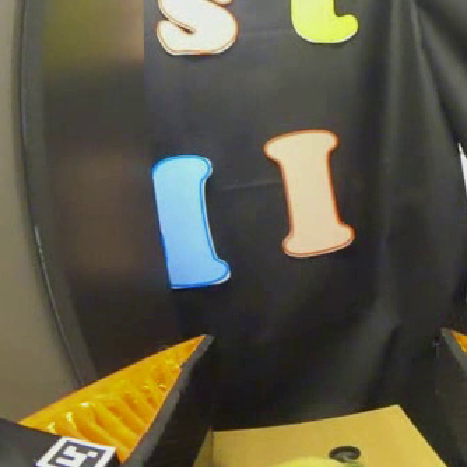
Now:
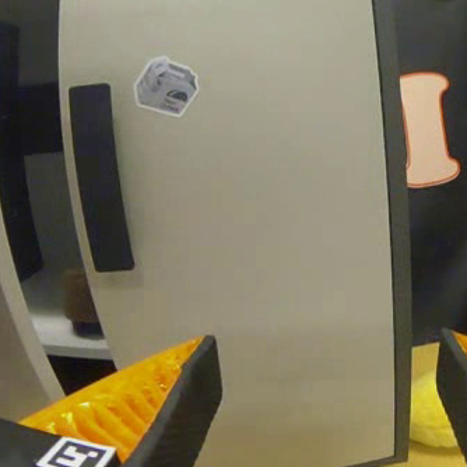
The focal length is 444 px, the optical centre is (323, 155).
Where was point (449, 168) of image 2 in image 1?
[340, 235]
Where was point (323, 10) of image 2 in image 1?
out of view
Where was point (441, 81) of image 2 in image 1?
[329, 139]
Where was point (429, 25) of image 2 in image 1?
[318, 76]
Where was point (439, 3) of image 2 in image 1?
[330, 49]
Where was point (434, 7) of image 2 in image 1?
[323, 54]
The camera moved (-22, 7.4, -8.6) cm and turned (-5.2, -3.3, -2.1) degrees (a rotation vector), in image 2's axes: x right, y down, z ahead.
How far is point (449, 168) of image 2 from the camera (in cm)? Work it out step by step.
Match in image 1: (340, 235)
Lens distortion: too large to triangulate
Depth by eye ≈ 106.7 cm
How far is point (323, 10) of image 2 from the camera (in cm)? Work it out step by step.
Match in image 1: out of view, so can't triangulate
Depth by eye ≈ 32.2 cm
